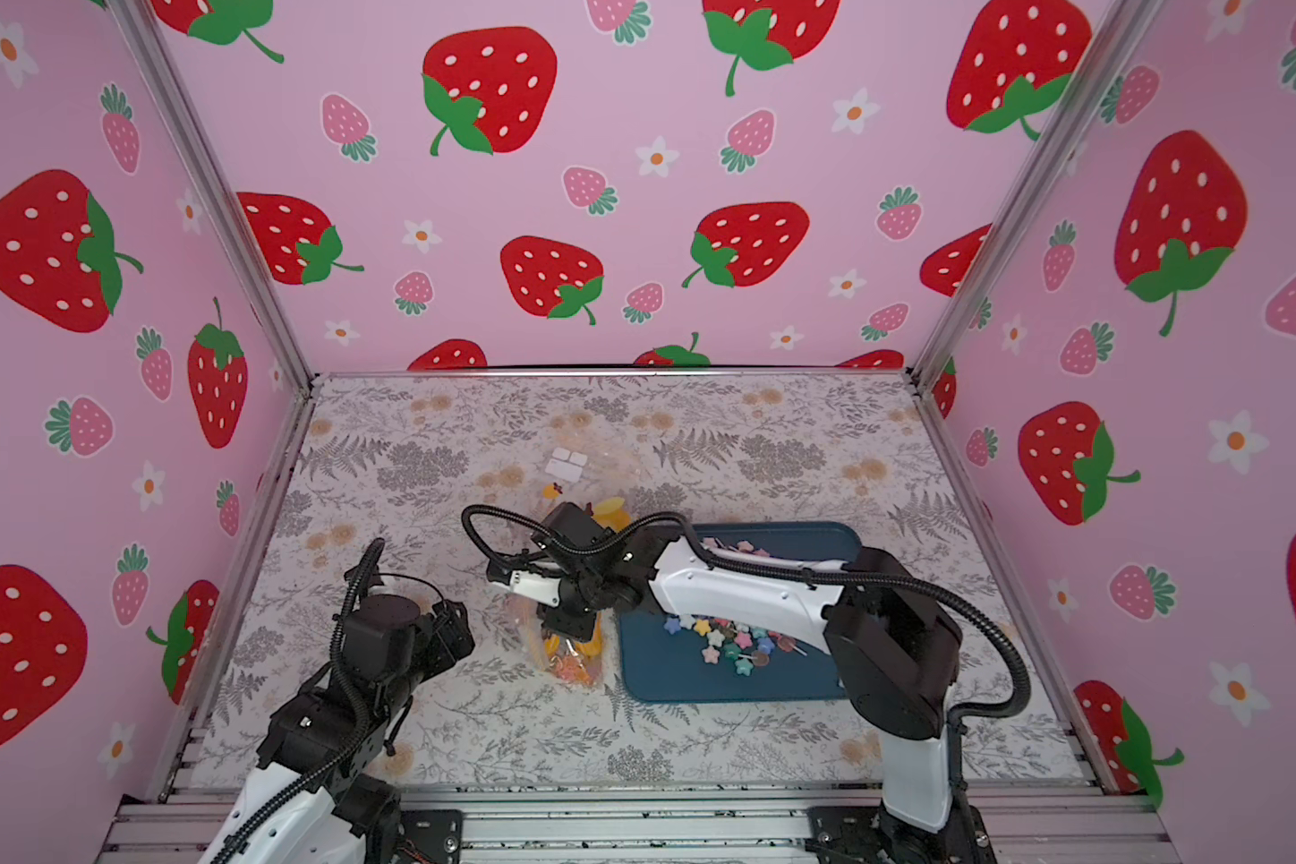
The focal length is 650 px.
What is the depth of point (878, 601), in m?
0.547
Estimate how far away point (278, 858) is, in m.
0.498
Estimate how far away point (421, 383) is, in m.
1.239
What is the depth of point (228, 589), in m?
1.014
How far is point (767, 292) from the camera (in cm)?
114.5
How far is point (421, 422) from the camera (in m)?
1.181
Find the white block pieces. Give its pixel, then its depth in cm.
(563, 463), 106.7 cm
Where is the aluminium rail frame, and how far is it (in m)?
(517, 842), 0.772 m
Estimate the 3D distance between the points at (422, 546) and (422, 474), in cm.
14.0
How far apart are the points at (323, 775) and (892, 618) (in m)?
0.478
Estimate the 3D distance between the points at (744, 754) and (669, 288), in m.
0.741
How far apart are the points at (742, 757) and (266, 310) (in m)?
1.010
